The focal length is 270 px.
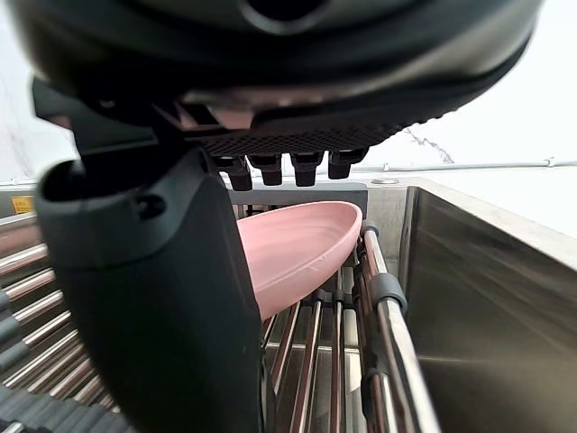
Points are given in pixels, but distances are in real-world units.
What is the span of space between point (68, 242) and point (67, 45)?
1.19 inches

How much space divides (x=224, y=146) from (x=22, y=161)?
0.724 meters

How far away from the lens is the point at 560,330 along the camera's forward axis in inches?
3.58

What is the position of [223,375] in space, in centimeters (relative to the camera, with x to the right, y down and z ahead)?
(-1.6, 3.4, 6.0)

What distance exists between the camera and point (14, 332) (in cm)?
21.3

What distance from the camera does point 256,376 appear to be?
0.075 m

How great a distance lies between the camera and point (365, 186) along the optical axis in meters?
0.283

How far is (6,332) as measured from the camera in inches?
8.14

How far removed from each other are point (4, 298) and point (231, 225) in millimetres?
263

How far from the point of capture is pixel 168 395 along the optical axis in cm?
5.4

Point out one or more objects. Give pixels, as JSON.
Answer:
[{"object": "plate", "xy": [289, 249]}]

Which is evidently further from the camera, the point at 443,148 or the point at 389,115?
the point at 443,148

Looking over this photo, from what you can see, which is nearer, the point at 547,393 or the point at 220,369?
the point at 220,369

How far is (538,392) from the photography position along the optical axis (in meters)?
0.097

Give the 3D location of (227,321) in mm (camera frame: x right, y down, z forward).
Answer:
(-15, 23, 62)

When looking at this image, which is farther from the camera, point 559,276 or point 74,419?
point 74,419

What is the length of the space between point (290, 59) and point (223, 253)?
41 mm

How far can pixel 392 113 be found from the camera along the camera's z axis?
55mm
